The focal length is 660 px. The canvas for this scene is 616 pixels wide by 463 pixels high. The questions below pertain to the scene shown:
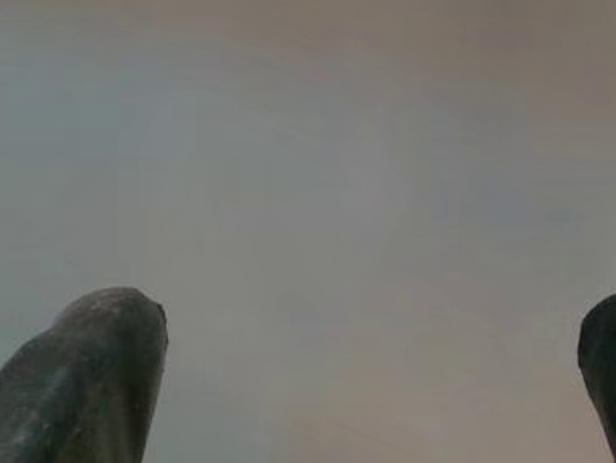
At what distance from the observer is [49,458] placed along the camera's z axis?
0.06m

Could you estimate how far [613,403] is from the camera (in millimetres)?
88

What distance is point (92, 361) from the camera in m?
0.07

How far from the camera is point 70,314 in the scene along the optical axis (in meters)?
0.08

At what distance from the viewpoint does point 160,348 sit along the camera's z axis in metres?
0.09

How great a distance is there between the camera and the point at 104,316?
80mm
